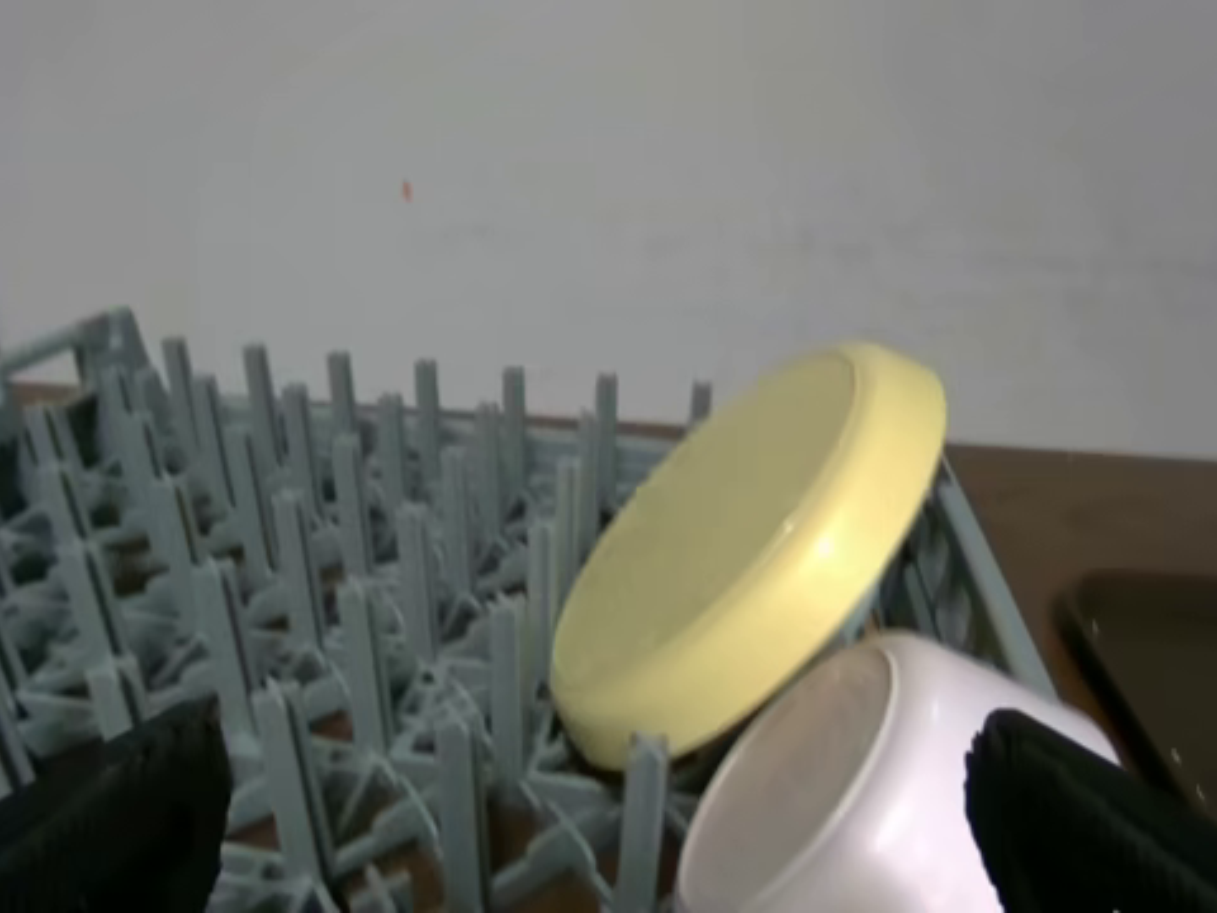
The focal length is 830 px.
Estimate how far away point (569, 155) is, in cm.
55.7
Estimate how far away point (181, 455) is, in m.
0.523
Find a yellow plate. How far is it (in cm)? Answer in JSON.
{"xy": [756, 533], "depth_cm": 23.8}
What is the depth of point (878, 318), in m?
0.582
